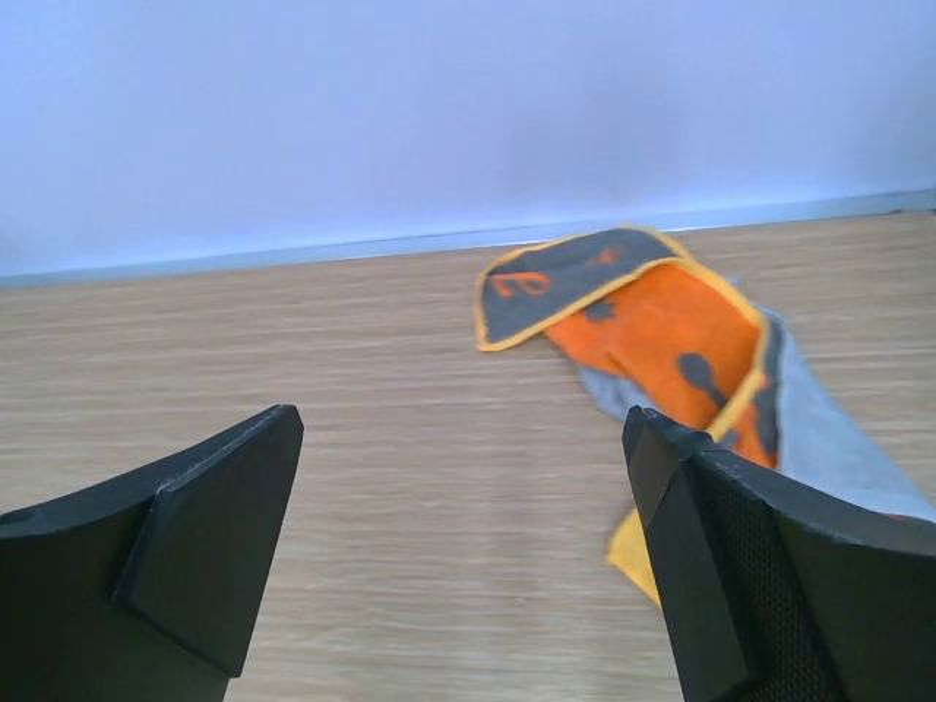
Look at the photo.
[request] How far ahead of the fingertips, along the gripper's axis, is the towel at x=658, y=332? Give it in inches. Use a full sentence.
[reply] Counting only the direction the gripper points, the towel is ahead of the jaw tips by 8 in.
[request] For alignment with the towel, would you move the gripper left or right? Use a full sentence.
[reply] Compared with the jaws, the towel is off to the right.
